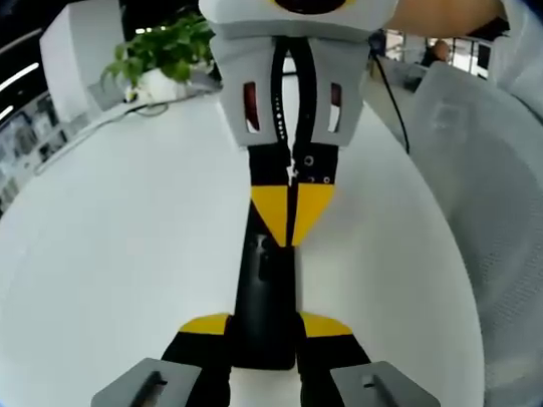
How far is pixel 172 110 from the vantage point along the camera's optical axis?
1.638 ft

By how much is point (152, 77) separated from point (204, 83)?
0.19 meters

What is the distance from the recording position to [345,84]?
96 millimetres

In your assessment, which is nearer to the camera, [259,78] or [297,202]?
[259,78]

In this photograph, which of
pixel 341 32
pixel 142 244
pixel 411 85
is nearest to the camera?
pixel 341 32

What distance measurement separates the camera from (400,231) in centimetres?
16.5

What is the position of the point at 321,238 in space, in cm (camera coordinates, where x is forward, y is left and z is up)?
(16.9, -4.1, -2.8)

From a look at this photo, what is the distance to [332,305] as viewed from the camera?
5.01 inches

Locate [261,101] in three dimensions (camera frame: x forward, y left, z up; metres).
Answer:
(0.099, 0.005, 0.051)

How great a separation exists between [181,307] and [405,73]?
13.683ft

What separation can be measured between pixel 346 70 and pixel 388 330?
15.9 cm

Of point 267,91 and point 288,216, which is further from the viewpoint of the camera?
point 288,216

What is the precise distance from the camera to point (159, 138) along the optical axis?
360 mm

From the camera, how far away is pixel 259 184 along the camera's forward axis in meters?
0.12

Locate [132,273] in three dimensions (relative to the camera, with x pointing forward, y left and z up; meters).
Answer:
(0.152, 0.122, -0.061)

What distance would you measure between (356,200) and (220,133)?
24.5 cm

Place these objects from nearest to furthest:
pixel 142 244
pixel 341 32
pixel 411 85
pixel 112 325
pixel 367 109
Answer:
1. pixel 341 32
2. pixel 112 325
3. pixel 142 244
4. pixel 367 109
5. pixel 411 85

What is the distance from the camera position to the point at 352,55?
0.284 ft

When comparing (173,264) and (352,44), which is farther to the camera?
(173,264)

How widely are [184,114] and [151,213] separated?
13.44 inches

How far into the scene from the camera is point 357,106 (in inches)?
3.99

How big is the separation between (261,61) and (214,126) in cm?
29.7

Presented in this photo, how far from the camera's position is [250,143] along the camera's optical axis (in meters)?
0.11
